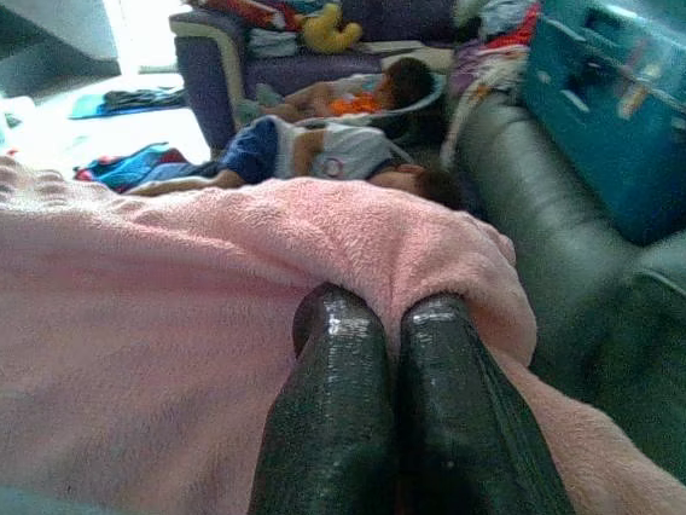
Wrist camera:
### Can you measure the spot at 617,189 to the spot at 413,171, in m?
Around 0.444 metres

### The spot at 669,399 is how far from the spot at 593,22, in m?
Around 0.543 metres

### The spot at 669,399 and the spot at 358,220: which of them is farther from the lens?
The spot at 669,399

